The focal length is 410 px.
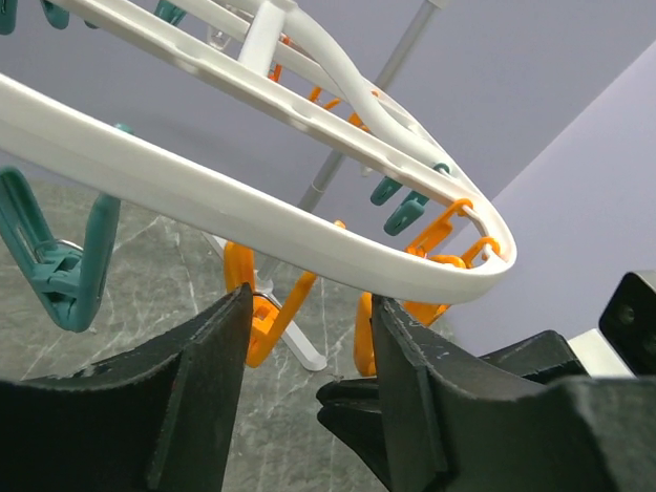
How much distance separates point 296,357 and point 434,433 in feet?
2.144

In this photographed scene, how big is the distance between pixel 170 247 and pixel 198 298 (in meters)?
0.113

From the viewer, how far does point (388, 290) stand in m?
0.134

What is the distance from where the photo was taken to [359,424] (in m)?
0.172

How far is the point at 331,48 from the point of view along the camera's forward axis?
0.878ft

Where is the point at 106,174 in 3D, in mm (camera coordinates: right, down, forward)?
(-55, -18, 101)

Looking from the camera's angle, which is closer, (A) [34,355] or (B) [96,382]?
(B) [96,382]

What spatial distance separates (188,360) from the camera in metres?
0.086

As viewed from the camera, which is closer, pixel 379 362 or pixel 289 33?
pixel 379 362

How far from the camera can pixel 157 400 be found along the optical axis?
7.1 centimetres

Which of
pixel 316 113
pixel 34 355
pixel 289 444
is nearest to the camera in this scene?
pixel 316 113

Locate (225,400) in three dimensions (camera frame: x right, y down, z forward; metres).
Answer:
(-0.029, 0.043, 0.115)

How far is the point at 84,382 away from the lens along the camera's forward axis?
65mm

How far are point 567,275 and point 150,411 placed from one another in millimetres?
935

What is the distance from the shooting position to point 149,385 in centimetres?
6.8

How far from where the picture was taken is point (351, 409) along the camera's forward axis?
0.569ft

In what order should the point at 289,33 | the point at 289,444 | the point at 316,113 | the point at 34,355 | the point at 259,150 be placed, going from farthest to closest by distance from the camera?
1. the point at 259,150
2. the point at 289,444
3. the point at 34,355
4. the point at 289,33
5. the point at 316,113

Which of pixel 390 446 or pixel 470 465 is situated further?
pixel 390 446

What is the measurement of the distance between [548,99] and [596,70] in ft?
0.331

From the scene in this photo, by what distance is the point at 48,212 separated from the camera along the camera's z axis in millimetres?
631

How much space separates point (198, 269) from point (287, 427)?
0.303m

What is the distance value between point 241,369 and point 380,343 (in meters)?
0.047

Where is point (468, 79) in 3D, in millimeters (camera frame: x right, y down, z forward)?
(258, -306, 753)
